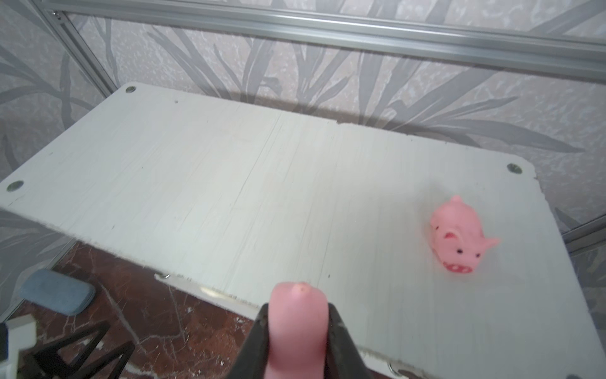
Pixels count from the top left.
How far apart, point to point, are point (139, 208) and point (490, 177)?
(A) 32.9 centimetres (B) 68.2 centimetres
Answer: A
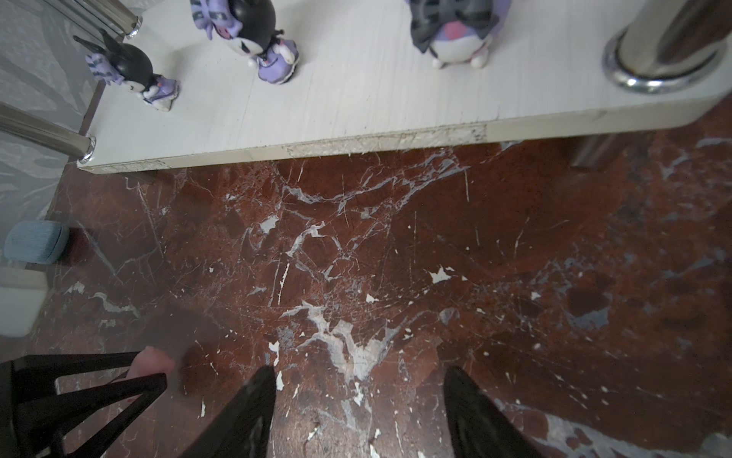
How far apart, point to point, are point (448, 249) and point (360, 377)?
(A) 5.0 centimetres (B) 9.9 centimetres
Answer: B
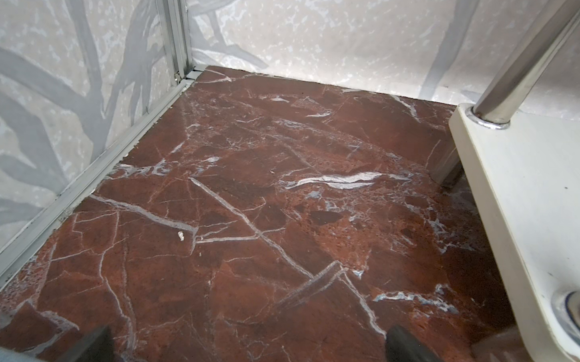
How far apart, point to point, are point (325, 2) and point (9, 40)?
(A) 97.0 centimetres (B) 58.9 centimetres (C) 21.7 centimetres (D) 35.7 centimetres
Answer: D
